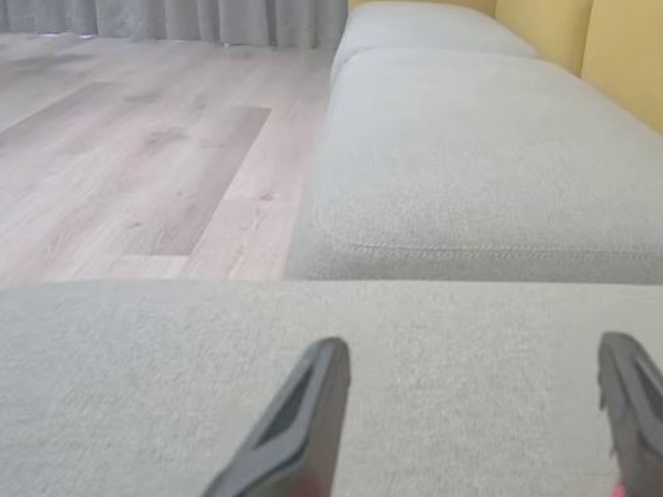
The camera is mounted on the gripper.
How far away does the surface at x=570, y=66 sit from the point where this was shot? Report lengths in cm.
160.5
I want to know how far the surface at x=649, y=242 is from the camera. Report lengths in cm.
60.0
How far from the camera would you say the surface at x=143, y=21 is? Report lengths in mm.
3771
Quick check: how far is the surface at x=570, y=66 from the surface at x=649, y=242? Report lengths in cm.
115.1
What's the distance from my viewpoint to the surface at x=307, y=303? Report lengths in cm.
44.2
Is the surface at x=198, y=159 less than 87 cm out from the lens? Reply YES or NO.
NO
